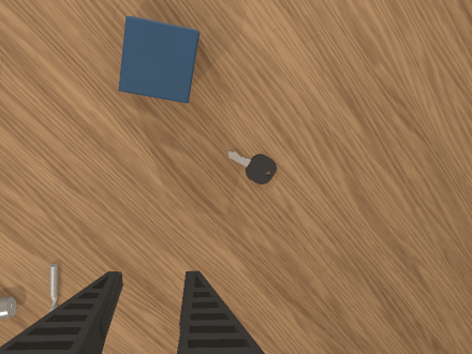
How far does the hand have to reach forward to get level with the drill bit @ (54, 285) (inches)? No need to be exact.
roughly 7 in
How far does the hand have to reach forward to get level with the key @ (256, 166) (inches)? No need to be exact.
roughly 8 in
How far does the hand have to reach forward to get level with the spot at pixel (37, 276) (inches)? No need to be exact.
roughly 7 in
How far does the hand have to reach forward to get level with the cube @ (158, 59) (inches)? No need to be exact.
roughly 6 in
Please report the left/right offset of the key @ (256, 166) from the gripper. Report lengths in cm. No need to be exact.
right: 6 cm
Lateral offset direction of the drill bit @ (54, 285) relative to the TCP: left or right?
left
